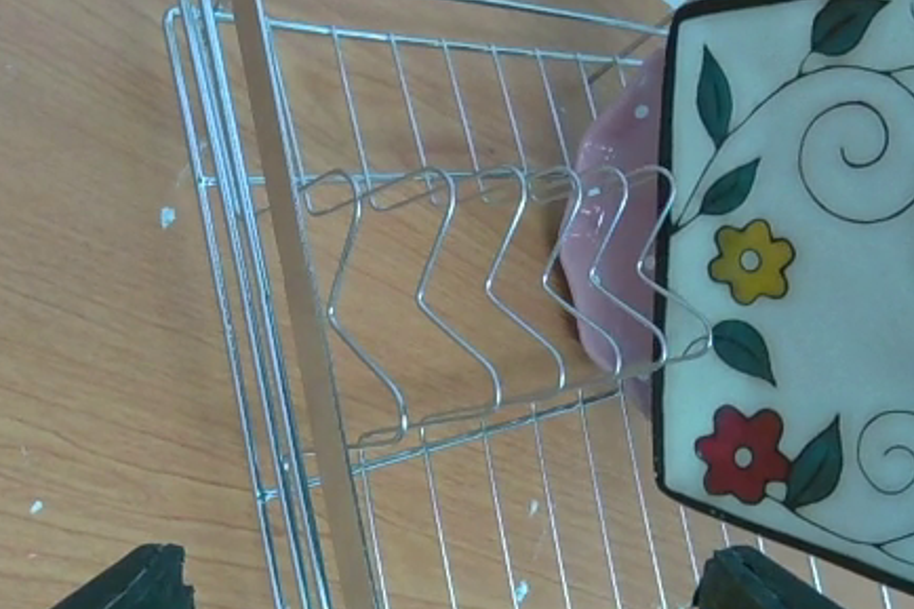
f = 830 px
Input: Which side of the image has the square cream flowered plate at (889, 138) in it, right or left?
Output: right
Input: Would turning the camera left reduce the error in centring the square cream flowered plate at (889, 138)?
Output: no
